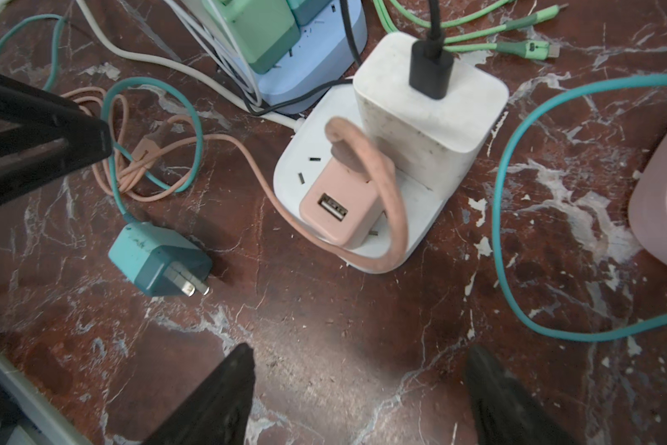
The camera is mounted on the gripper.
Query: How far is the pink charger at (338,203) in front of your fingers, counting only the direction they point?
Result: 41 mm
Query: How much should the claw move across and up or down to aim at the pink charger at (338,203)?
Result: 6 mm left, 32 mm up
Query: Identify whether the white charger at (434,116) is left or right of the gripper in the image.
Result: right
Query: Forward gap along the gripper's axis between gripper tips and the white charger at (434,116)?
Result: 43 mm
Query: How should the TCP move vertically in its camera image, up or down, to point straight at the white charger at (434,116)?
Result: up
